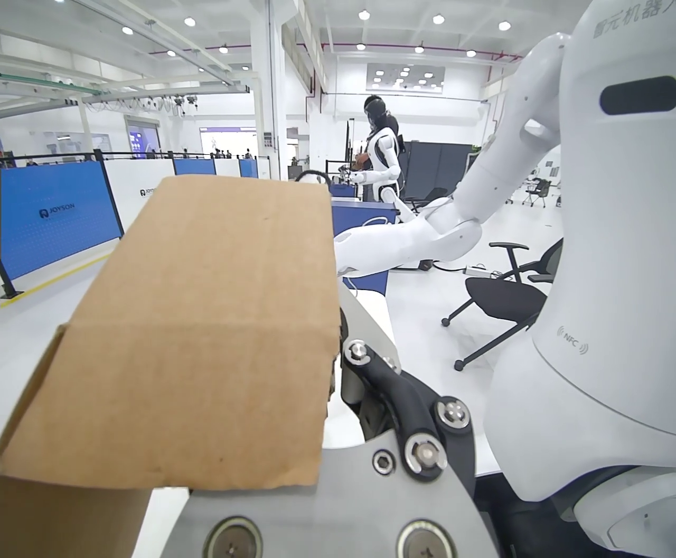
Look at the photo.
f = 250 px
farther object (the spot at (x=162, y=168) | the carton at (x=205, y=338)) = the spot at (x=162, y=168)
camera-to-spot at (x=369, y=174) distance = 2.19 m
viewer distance to the spot at (x=73, y=326) = 0.06 m
depth at the spot at (x=582, y=228) = 0.24 m
the spot at (x=458, y=509)/the spot at (x=355, y=83) farther from lens = the spot at (x=355, y=83)
the spot at (x=458, y=509) to the spot at (x=582, y=228) straight line = 0.32 m
the spot at (x=394, y=92) distance from lens = 6.52 m
